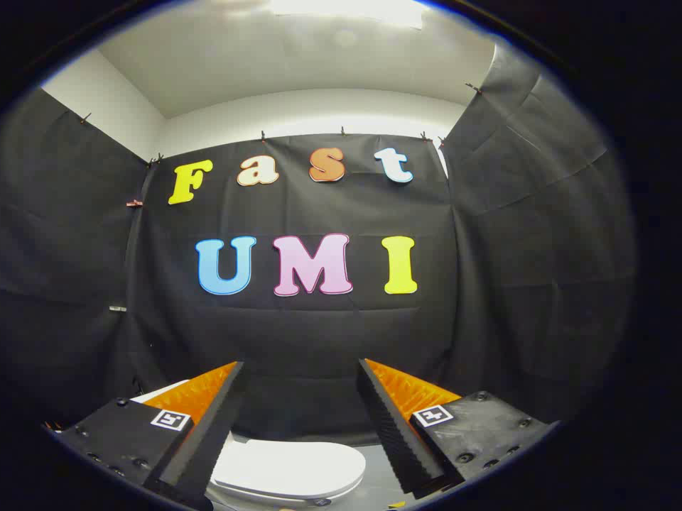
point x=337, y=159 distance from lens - 4.1 feet
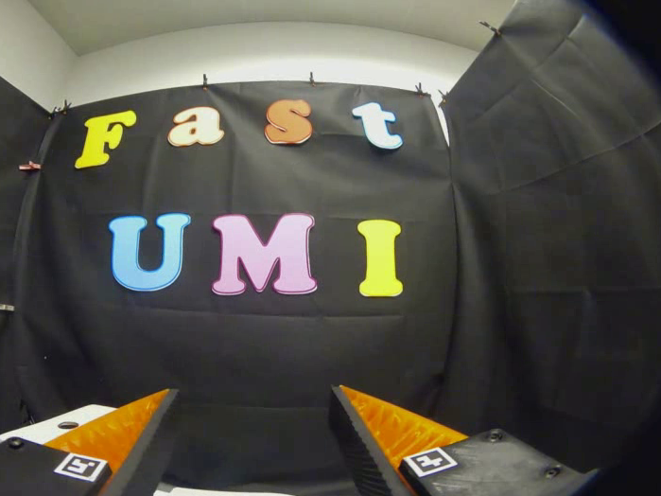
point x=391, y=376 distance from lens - 3.2 feet
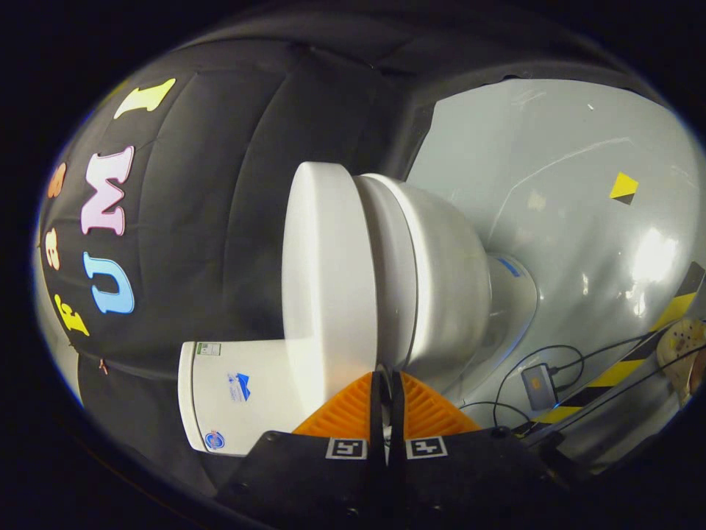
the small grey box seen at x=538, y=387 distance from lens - 0.9 feet
